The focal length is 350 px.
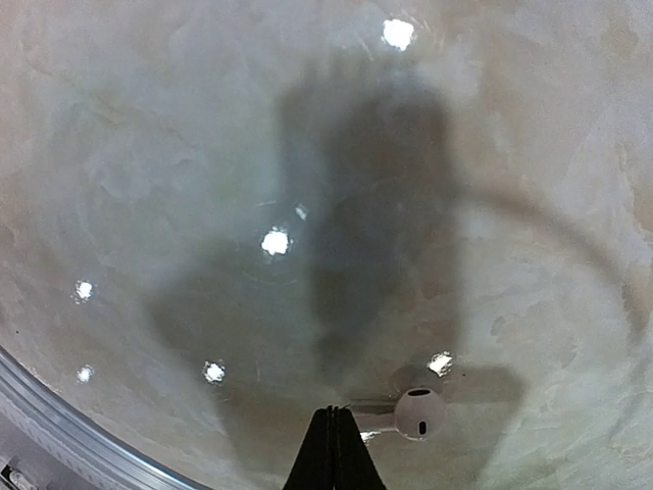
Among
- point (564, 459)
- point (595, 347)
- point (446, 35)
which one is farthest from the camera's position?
point (564, 459)

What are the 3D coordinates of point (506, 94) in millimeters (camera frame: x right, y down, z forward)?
(38, -32, 63)

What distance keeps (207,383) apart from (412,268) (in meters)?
0.082

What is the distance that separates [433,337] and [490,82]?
0.066m

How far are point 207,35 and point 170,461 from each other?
0.626 feet

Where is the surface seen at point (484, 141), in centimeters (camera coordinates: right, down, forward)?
(3.4, -2.2, 6.8)

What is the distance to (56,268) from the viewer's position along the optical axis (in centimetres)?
10.3

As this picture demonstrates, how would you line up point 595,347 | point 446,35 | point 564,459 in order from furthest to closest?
point 564,459 → point 595,347 → point 446,35

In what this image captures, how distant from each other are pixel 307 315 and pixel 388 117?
0.054 m

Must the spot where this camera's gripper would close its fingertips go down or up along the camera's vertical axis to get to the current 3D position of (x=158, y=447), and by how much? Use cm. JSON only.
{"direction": "down", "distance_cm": 5.1}

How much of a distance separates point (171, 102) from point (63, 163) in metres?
0.047

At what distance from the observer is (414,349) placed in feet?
0.303

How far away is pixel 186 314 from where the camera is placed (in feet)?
0.326

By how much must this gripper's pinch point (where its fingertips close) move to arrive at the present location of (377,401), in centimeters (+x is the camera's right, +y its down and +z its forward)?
(1.4, -0.2, 1.0)

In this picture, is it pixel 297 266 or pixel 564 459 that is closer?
pixel 297 266

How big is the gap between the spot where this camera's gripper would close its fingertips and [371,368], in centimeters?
2.0

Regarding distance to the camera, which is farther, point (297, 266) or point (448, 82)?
point (297, 266)

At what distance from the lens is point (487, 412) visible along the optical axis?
3.94 inches

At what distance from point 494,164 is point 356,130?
3.1cm

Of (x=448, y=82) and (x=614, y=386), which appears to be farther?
(x=614, y=386)

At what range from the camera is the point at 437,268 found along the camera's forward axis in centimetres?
8.2

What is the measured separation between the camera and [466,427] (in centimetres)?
10.4

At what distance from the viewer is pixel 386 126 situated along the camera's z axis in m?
0.070

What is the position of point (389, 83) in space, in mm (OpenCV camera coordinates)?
(13, -33, 67)

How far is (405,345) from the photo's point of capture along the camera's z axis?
9.2 cm

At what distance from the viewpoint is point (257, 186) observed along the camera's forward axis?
8.0cm

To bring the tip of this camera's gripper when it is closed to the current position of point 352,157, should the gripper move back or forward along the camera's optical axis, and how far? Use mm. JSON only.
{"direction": "back", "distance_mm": 19}
